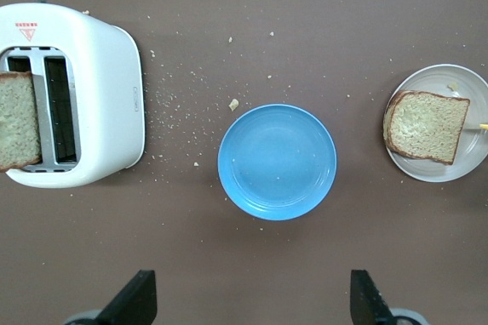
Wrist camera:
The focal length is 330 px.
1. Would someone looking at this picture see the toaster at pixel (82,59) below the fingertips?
No.
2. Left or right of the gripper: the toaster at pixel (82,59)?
For the toaster at pixel (82,59), it's left.
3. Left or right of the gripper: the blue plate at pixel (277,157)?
For the blue plate at pixel (277,157), it's right.
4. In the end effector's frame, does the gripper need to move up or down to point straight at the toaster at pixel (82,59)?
You'd move up.
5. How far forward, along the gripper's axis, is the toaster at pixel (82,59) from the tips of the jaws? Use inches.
The toaster at pixel (82,59) is 9.2 in ahead.
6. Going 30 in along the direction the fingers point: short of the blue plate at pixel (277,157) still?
no
